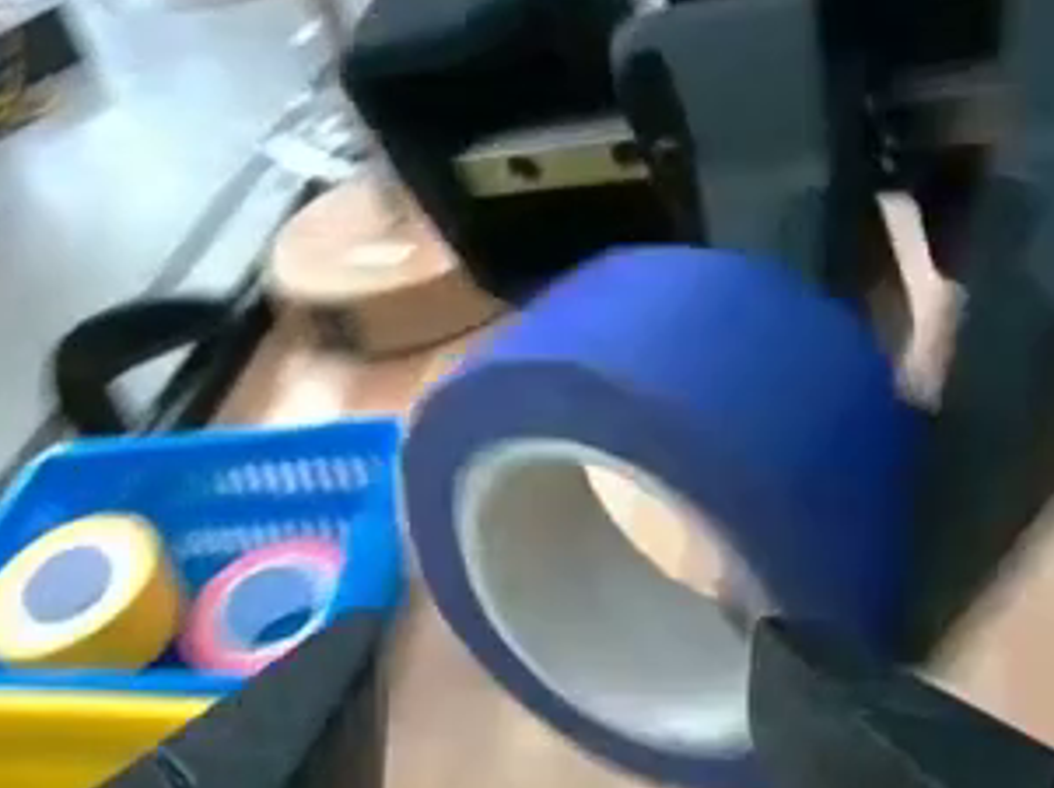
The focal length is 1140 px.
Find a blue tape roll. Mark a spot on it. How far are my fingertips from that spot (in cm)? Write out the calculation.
Where the fingertips would meet: at (579, 688), depth ≈ 11.0 cm
Blue tape roll: at (681, 372), depth ≈ 11.0 cm
Forward = object depth − fingertip depth = 11.0 − 11.0 = 0.0 cm
Right of the fingertips ≈ 1.0 cm
Down from the fingertips ≈ -3.0 cm
Distance = √(forward² + right² + down²) = √(0.0² + 1.0² + (-3.0)²) = 3.2 cm
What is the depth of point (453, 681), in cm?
36.8
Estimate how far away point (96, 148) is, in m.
3.37
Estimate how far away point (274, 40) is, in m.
3.64
